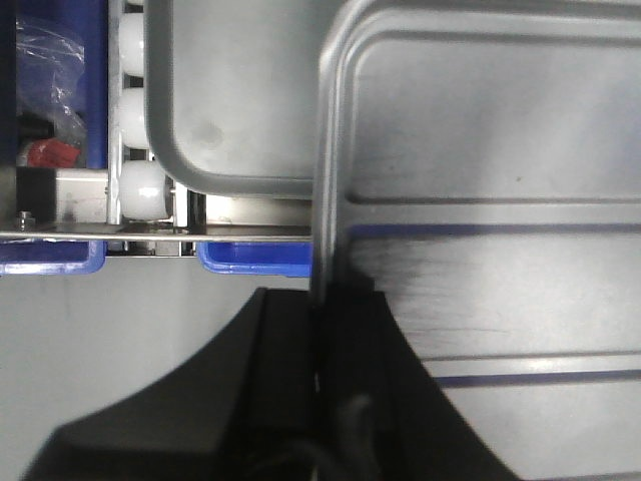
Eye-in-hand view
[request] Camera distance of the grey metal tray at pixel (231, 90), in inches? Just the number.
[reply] 10.9
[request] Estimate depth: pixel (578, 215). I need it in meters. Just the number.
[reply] 0.128
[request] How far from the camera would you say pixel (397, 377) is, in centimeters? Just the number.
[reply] 8.4
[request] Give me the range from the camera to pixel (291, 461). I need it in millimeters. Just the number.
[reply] 71
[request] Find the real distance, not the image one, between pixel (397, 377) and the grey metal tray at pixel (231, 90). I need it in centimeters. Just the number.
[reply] 22.3
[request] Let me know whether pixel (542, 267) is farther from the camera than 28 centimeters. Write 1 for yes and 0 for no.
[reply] 0
